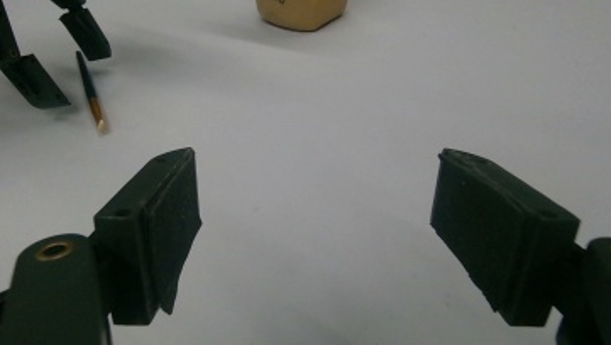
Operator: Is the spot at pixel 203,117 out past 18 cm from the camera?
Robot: Yes.
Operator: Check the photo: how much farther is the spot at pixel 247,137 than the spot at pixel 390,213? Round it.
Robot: About 5 cm.
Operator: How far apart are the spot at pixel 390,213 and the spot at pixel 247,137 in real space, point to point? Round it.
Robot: About 10 cm.
